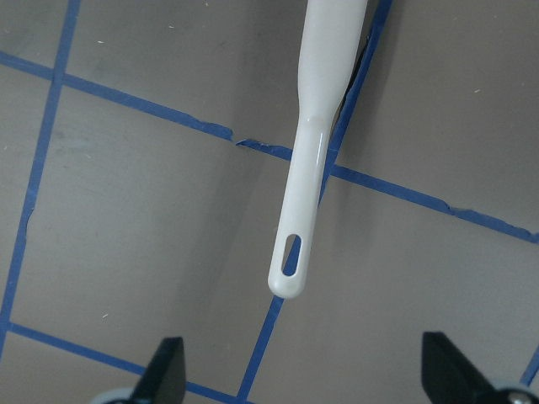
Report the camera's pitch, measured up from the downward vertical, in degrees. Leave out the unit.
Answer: 11
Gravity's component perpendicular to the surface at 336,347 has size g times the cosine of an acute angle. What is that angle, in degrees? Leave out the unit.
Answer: 0
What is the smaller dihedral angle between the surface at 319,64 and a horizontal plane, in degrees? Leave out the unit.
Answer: 15
